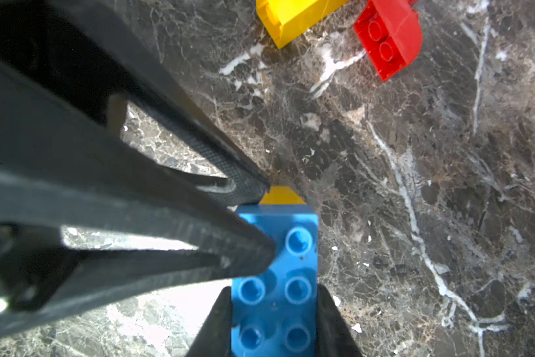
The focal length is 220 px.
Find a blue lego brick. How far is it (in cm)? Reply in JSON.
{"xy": [274, 315], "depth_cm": 8.1}
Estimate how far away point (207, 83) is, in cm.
17.1
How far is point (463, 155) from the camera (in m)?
0.180
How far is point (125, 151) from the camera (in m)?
0.048
